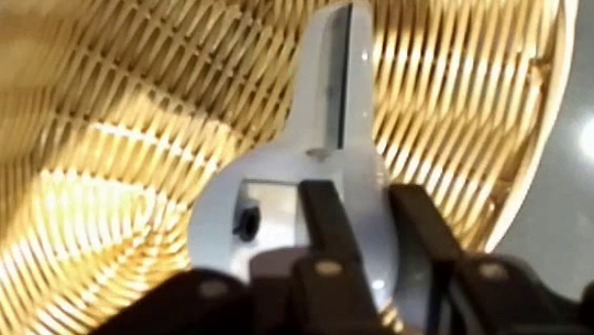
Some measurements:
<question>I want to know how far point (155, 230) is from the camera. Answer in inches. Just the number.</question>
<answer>10.7</answer>
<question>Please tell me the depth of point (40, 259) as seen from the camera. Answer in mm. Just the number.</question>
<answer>249</answer>
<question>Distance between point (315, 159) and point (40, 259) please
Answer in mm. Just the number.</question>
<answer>117</answer>
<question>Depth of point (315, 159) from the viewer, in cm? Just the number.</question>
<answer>17.5</answer>
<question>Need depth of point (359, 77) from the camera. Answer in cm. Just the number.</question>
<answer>18.3</answer>
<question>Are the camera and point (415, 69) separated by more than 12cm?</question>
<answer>yes</answer>
